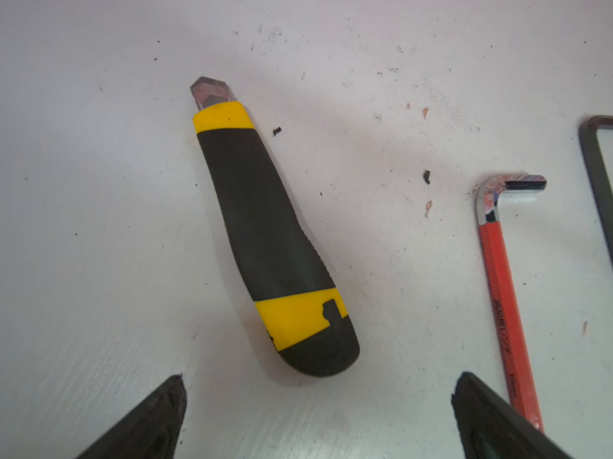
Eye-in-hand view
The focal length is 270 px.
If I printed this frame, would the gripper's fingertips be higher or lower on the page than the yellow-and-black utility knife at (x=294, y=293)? lower
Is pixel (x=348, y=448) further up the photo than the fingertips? nope
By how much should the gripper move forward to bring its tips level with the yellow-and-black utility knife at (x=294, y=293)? 40 millimetres
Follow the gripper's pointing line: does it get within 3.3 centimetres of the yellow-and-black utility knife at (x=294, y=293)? yep
